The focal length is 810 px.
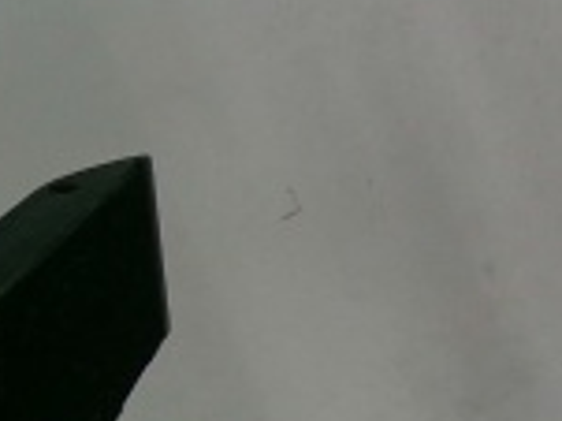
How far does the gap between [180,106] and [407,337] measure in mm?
84

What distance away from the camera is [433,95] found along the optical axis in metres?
0.206

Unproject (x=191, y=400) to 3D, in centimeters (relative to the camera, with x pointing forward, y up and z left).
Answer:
(22.2, -4.9, 2.2)

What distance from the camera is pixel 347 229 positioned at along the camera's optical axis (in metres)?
0.213

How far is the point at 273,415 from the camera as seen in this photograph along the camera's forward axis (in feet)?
0.722

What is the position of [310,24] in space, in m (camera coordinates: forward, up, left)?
(0.208, 0.048, -0.008)

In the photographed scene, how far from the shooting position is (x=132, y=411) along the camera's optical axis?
22.4cm

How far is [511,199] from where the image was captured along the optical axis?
0.207m

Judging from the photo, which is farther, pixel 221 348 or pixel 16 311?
pixel 221 348

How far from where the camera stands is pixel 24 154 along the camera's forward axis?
22.1cm

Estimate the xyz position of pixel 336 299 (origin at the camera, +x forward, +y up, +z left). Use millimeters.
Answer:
(215, -23, -15)

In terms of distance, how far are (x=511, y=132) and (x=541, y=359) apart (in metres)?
0.061

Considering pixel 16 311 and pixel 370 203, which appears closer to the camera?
pixel 16 311

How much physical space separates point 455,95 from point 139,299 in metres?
0.130

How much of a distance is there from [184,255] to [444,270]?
0.068 m

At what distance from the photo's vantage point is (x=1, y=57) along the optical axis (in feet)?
0.720

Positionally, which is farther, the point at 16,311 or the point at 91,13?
the point at 91,13

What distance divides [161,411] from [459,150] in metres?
0.103

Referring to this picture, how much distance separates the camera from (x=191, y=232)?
0.715 feet

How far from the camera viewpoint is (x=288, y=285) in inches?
8.51
